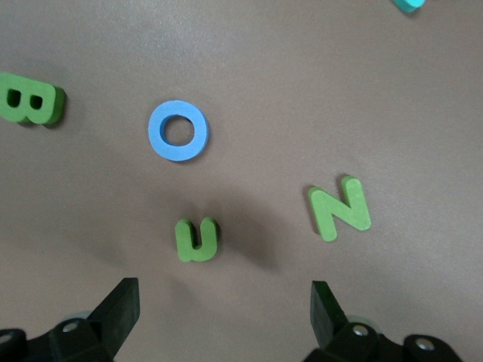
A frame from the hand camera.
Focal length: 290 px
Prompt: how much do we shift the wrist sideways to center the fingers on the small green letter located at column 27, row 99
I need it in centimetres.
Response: left by 10.6

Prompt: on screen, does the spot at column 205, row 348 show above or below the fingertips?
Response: below

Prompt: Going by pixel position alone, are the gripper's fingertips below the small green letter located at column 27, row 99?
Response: yes

